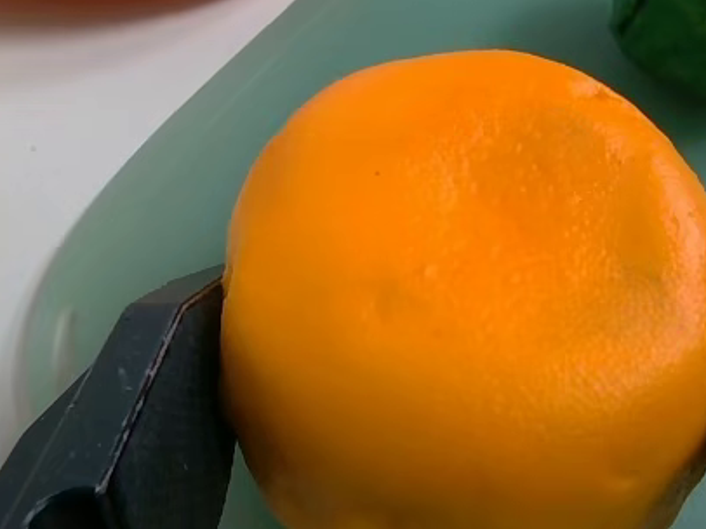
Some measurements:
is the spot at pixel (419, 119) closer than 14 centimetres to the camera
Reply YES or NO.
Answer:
YES
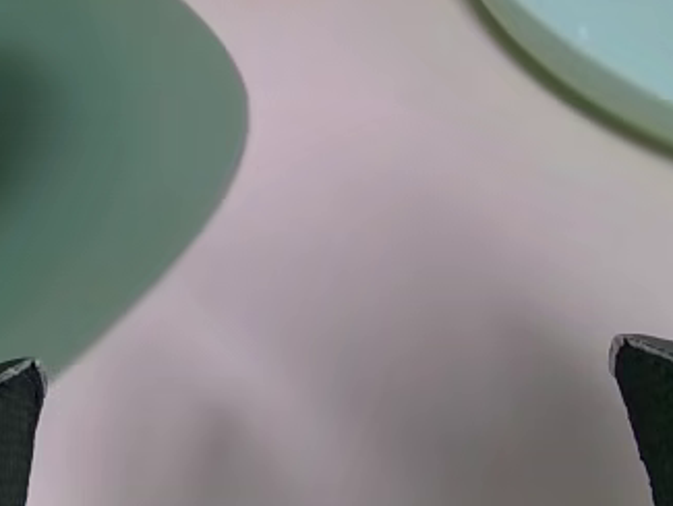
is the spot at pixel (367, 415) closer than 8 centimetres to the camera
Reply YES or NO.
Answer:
NO
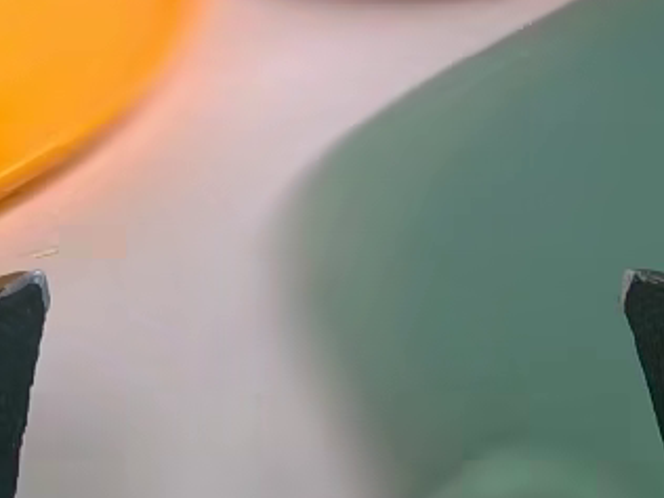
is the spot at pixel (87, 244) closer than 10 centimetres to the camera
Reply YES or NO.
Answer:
NO
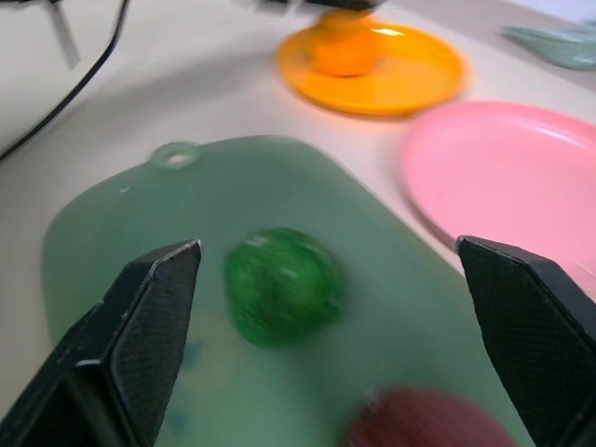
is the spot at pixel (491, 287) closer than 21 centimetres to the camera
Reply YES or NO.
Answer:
YES
